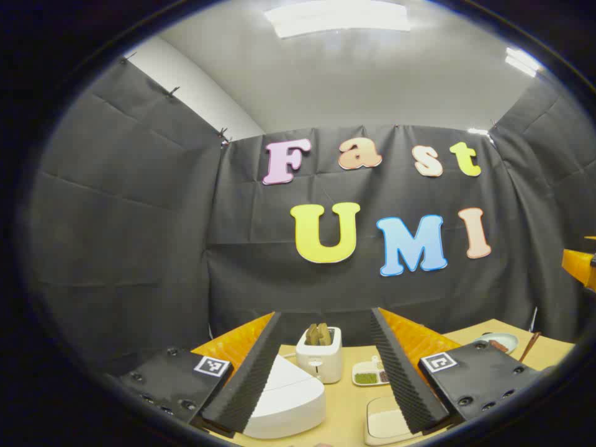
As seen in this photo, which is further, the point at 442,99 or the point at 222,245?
the point at 442,99

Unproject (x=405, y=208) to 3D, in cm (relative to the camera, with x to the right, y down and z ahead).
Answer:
(52.4, -8.7, 86.4)

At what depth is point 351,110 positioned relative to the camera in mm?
2183

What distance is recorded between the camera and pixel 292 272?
0.92m

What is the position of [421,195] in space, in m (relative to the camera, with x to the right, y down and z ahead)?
(0.619, -0.164, 0.856)

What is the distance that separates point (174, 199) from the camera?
3.031ft

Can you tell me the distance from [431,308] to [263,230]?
3.121 ft

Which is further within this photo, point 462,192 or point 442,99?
point 442,99

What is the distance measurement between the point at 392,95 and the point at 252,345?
270.2 cm

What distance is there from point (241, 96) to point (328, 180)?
7.471ft

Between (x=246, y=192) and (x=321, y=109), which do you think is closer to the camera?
(x=246, y=192)

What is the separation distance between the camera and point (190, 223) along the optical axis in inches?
40.49

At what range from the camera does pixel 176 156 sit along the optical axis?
0.92m

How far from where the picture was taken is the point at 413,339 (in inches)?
3.10

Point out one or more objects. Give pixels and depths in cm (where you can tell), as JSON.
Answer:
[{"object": "white toaster", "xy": [320, 357], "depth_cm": 44.4}, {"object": "white rice cooker", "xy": [287, 400]}, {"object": "small tray", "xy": [370, 372], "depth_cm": 44.2}]

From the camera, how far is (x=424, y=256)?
0.77 metres

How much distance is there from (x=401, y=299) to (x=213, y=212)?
1191 millimetres

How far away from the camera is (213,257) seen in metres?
1.07
